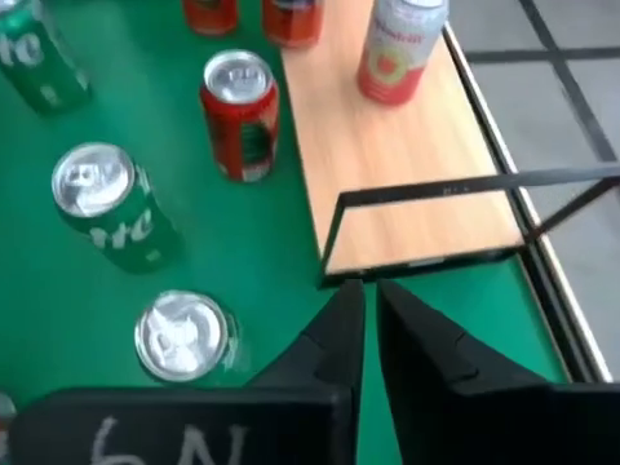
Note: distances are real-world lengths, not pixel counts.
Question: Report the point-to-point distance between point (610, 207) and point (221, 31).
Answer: Roughly 147.8 centimetres in a straight line.

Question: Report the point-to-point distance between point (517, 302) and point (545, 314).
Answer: Roughly 2.9 centimetres in a straight line.

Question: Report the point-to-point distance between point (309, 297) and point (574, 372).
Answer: Roughly 25.8 centimetres in a straight line.

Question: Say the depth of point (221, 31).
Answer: 49.9 centimetres.

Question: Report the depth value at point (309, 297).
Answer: Maybe 39.9 centimetres.

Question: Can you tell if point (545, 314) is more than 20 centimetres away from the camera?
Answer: yes

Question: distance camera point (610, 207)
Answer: It's roughly 140.0 centimetres from the lens.

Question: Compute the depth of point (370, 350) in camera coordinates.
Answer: Looks like 38.2 centimetres.

